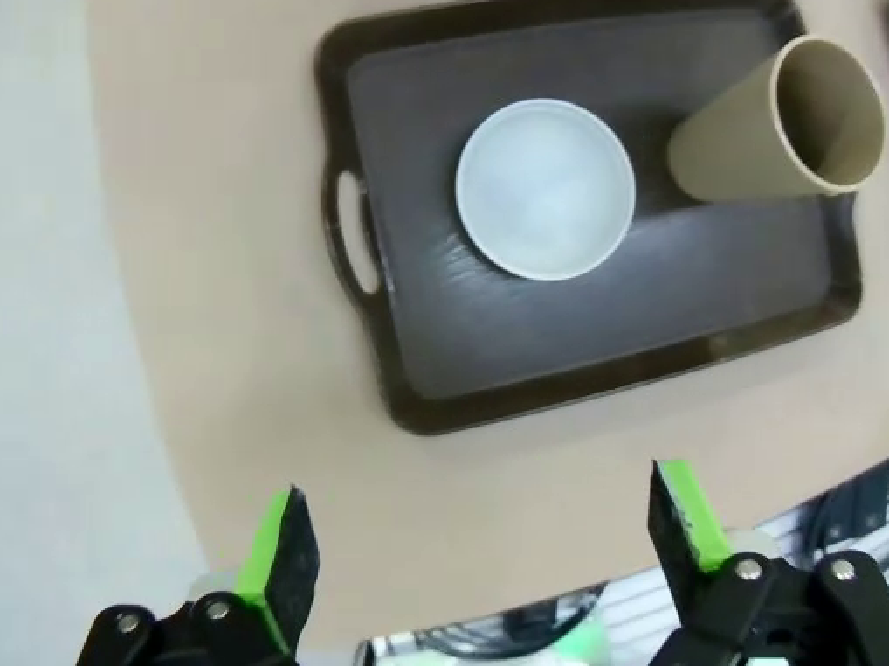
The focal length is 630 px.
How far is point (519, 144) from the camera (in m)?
0.429
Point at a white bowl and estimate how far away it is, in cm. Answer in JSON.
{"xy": [547, 189], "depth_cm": 42.9}
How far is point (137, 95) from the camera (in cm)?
39.9
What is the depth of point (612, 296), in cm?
46.0
